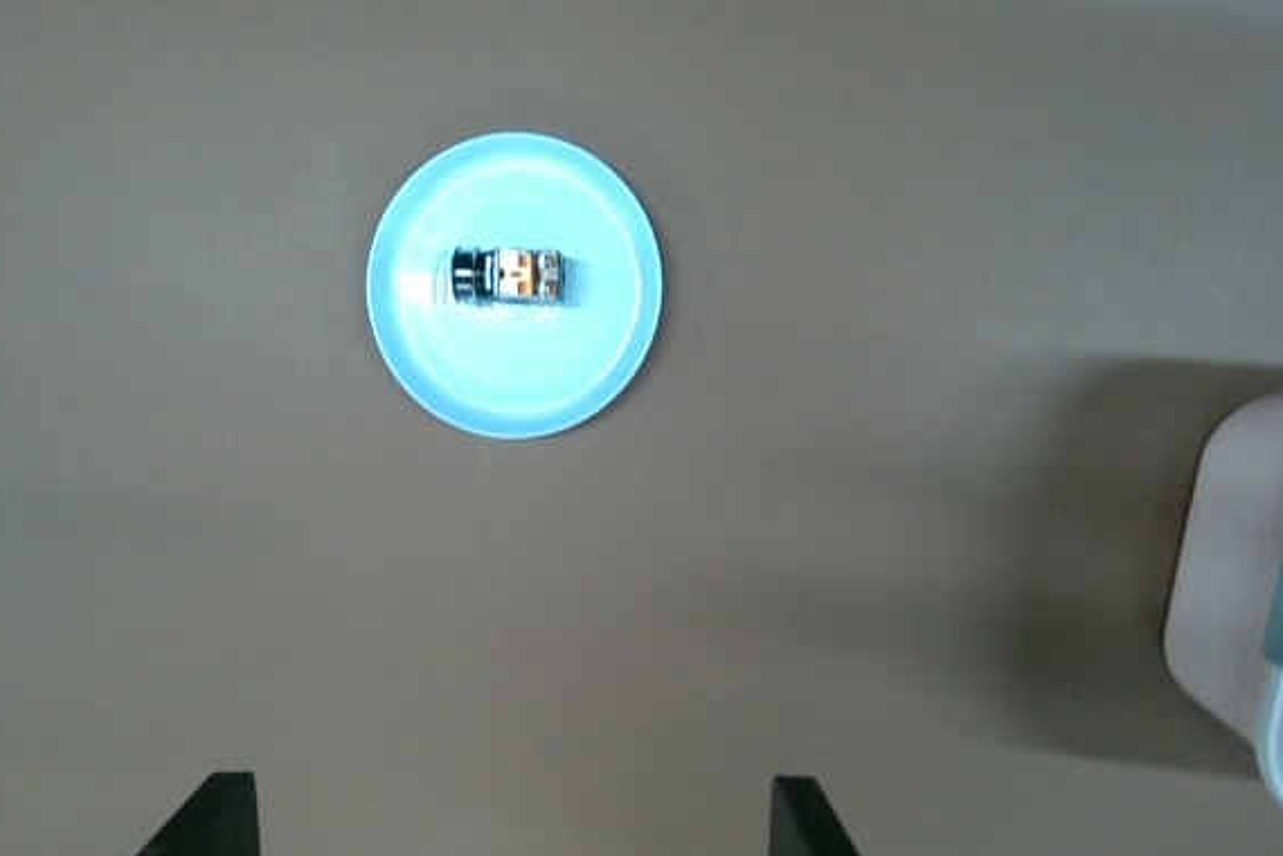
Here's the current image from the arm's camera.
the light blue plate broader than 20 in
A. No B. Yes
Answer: A. No
